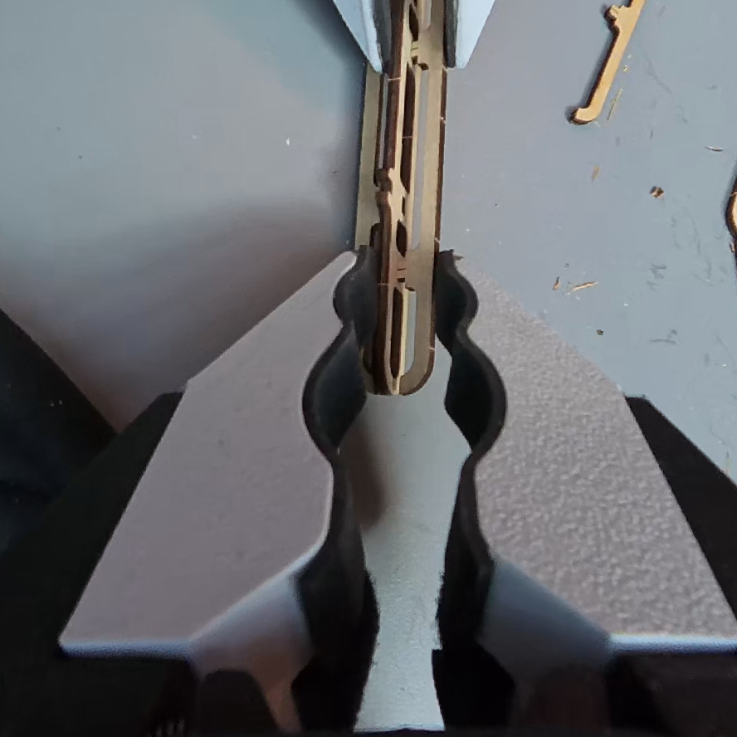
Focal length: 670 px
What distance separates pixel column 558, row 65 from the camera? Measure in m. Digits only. 0.19
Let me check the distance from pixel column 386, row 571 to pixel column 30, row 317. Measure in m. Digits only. 0.09
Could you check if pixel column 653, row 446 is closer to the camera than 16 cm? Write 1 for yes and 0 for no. 1
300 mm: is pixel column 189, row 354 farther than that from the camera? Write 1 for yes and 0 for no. 0
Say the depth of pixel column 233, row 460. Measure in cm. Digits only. 9
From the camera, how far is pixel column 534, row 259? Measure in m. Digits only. 0.18
